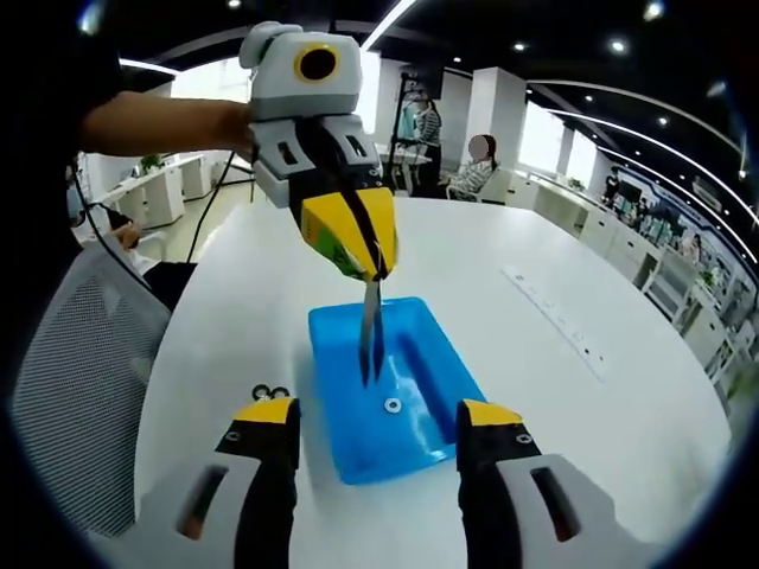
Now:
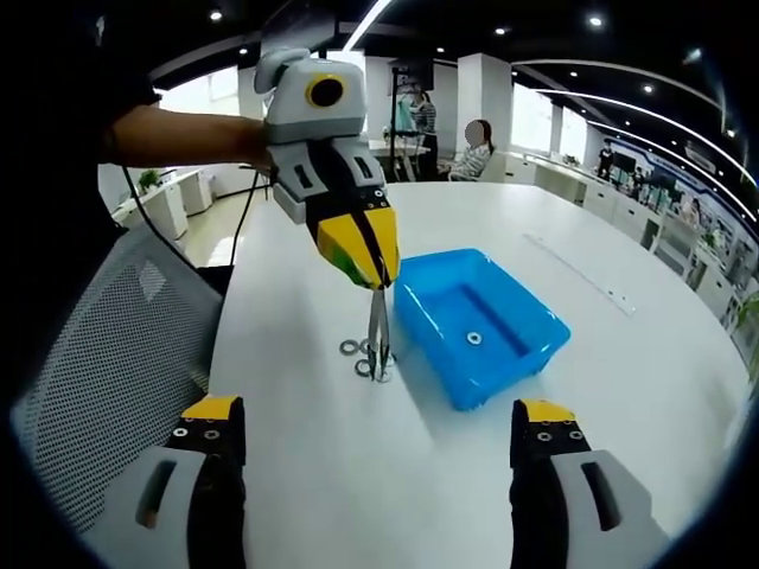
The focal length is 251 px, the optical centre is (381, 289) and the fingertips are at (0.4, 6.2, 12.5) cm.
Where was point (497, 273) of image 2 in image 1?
[435, 330]
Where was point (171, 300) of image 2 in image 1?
[121, 319]
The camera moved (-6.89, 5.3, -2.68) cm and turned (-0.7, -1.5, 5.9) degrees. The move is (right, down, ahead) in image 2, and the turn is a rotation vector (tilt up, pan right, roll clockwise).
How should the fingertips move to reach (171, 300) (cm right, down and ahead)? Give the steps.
Match in image 1: (121, 319)
Lens distortion: too large to triangulate
Depth by eye ~ 21.5 cm
Right of the camera ~ -24.3 cm
Down from the camera ~ 1.2 cm
Offset = (right, down, depth) - fingertips = (-24.3, 1.2, 21.5) - (0.4, 6.2, 12.5) = (-24.7, -5.0, 9.0) cm
Between the fingers? no
